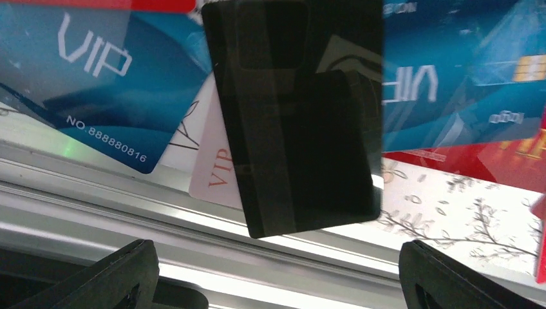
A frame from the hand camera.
Query: are my fingertips left of the blue VIP card at pixel [97, 77]? (yes/no)
Result: no
Query: In this photo, is the gripper on the right or the left side of the aluminium rail at pixel [97, 194]?
Result: right
Query: Direction check: does moving the aluminium rail at pixel [97, 194] to the black card at pixel [297, 116] mean going left or right in the image?
Result: right
Query: For the aluminium rail at pixel [97, 194] to reach the blue VIP card at pixel [97, 77], which vertical direction in the image does it need to move?
Result: up
Query: which way vertically in the image should the gripper go to back away from the black card at pixel [297, 116], down or up?
Result: down
